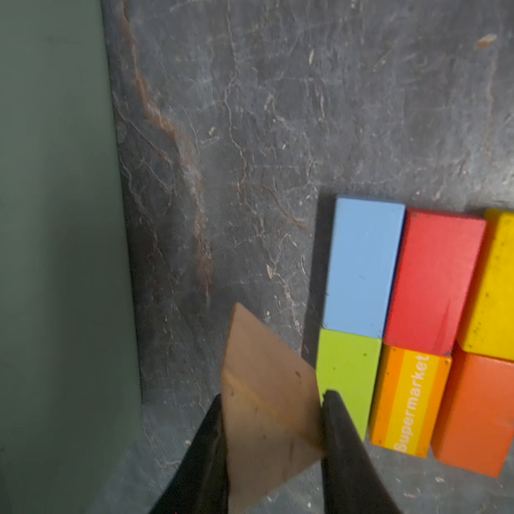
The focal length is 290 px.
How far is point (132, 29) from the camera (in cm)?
14.1
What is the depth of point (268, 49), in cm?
13.0
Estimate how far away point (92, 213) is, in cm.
13.6
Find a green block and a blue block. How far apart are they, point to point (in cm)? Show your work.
Green block: pixel (348, 354), depth ≈ 14.4 cm
Blue block: pixel (368, 222), depth ≈ 12.5 cm
Offset across the image ≈ 6.1 cm
Depth offset = 14.4 − 12.5 = 1.9 cm
Distance = √(offset across the image² + depth offset²) = √(6.1² + 1.9²) = 6.4 cm
